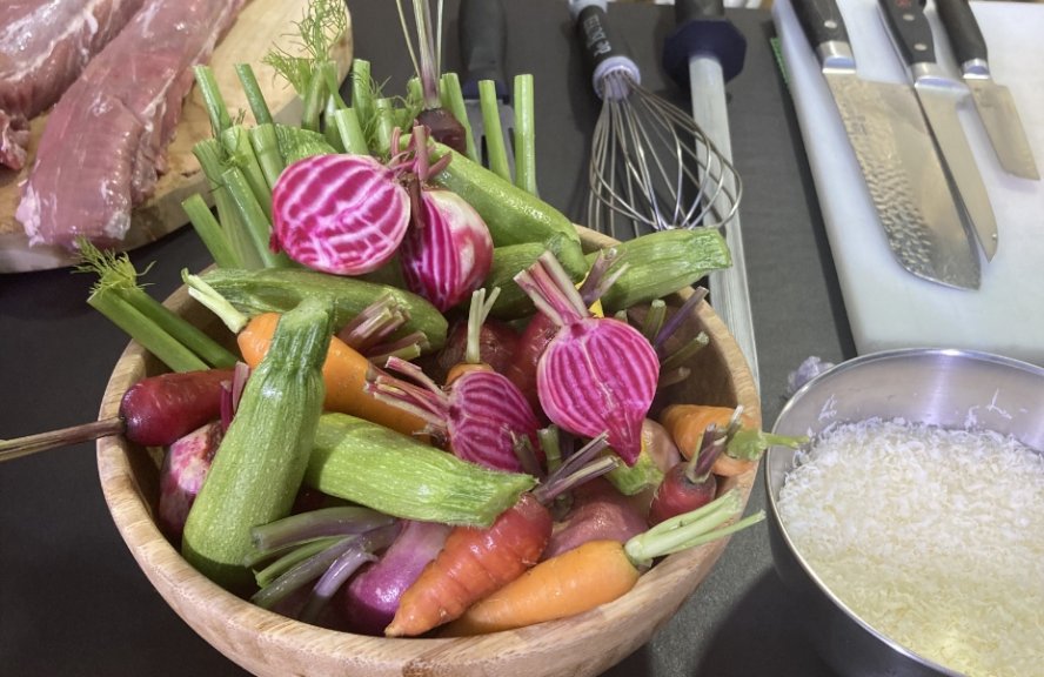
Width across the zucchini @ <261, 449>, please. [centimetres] 3.9cm.
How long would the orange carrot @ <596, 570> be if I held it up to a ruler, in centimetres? 15.4cm.
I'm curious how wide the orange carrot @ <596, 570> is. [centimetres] 2.8cm.
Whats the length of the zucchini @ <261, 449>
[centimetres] 13.6cm.
